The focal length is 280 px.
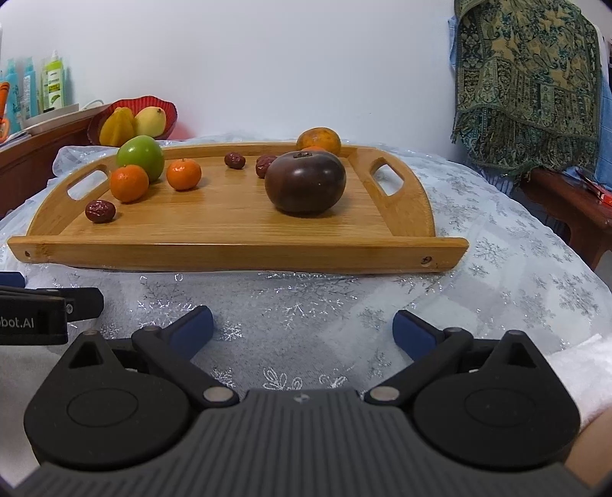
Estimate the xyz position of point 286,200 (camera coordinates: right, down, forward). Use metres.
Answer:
(-0.013, -0.033, 0.212)

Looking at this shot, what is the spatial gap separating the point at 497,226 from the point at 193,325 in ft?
0.983

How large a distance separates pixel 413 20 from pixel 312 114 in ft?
1.235

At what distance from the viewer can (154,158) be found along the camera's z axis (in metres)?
0.270

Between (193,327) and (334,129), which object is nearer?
(193,327)

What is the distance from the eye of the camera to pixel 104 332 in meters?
0.130

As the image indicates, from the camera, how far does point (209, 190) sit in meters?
0.268

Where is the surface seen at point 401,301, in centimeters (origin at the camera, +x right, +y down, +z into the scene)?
(5.9, 3.5, 16.4)

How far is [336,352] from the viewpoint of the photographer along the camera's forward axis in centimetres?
13.5

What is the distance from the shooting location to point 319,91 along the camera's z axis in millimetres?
623

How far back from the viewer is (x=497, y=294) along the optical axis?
0.168 m

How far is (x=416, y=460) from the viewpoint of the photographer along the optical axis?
0.036m

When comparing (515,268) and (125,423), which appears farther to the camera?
(515,268)

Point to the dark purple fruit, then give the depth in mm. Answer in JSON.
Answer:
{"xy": [305, 182], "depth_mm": 204}

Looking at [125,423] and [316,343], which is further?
[316,343]

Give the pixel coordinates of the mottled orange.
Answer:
[318,140]

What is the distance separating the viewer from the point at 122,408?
0.044m

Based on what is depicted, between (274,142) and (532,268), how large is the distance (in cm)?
34.3

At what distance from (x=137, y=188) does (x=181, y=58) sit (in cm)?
55.0
